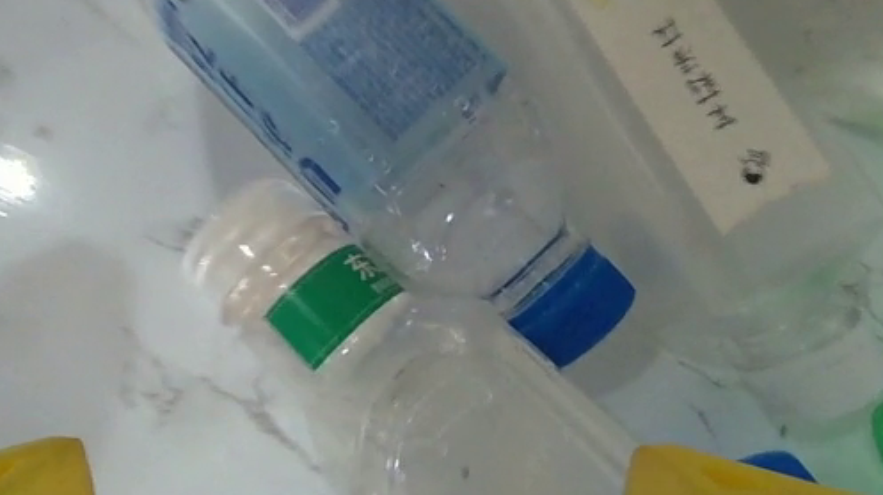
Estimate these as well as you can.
**If the pale-label bottle located at (660,45) stays put, which way does the green-banded bottle located at (411,384) go to reach it, right or left?
[A] right
[B] left**
[A] right

**Moving the green-banded bottle located at (411,384) toward the blue-label bottle located at (338,45): up or down, as seen in the picture?
[A] up
[B] down**
[A] up

**Assuming the green-banded bottle located at (411,384) stays put, should the pale-label bottle located at (660,45) be carried down or up in the picture to reach it?
[A] up
[B] down**
[B] down

**When the pale-label bottle located at (660,45) is moved to the blue-label bottle located at (338,45), does it go right or left in the photo?
[A] left
[B] right**
[A] left

